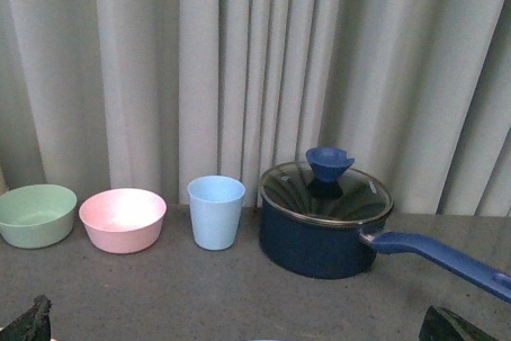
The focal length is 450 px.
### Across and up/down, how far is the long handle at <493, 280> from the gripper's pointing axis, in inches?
10.5 inches to the right, 7.3 inches down

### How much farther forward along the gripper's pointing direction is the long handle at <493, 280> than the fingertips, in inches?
9.9 inches

